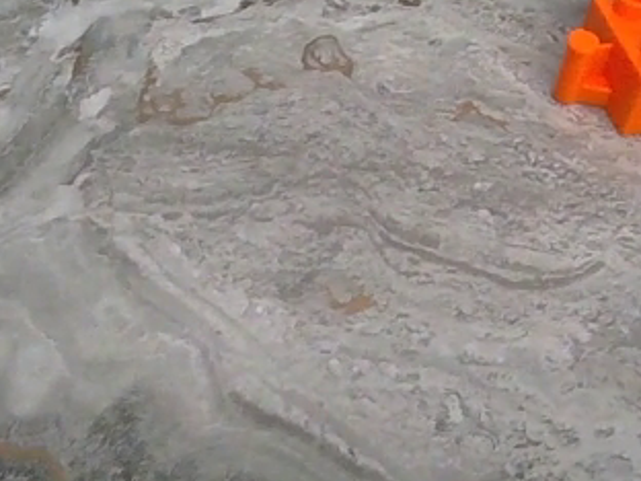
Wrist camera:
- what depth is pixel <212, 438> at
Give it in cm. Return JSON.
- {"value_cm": 15.5}
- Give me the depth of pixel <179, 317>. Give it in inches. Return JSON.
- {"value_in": 6.7}
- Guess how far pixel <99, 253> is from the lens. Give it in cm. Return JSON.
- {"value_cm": 17.9}
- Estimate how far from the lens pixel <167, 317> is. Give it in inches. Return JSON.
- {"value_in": 6.7}
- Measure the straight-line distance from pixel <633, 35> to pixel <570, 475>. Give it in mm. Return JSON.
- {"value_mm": 105}
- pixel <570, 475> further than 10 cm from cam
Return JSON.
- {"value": true}
